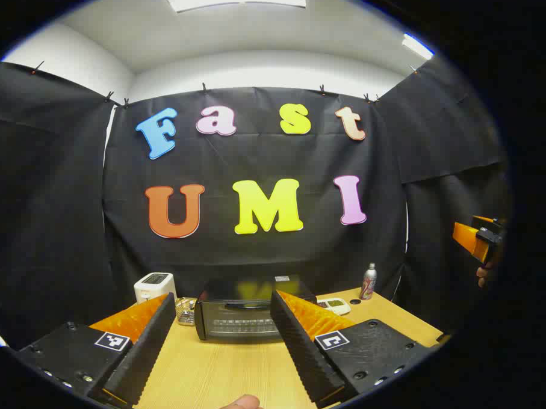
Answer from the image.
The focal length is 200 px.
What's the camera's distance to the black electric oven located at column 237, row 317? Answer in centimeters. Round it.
41 centimeters
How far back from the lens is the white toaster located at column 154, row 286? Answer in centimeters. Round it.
49 centimeters
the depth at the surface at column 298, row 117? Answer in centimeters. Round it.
106 centimeters
